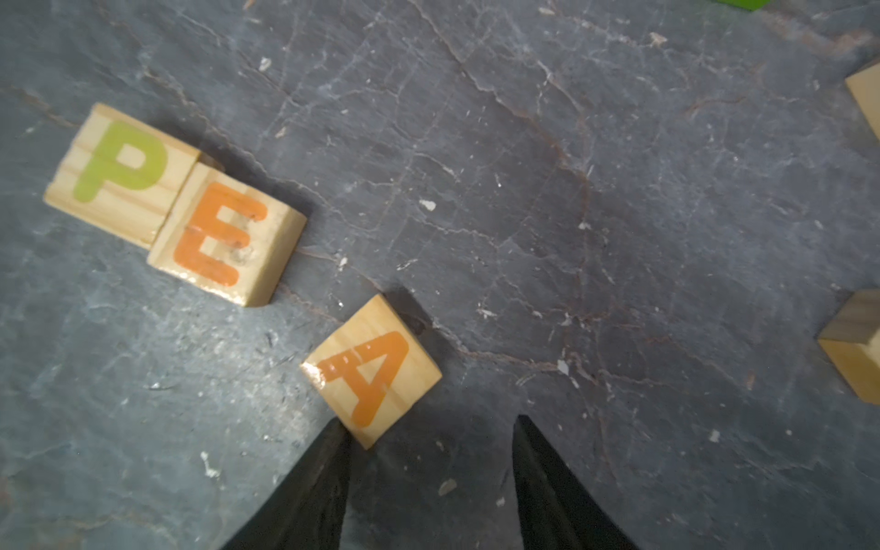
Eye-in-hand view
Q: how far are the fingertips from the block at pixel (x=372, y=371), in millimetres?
29 mm
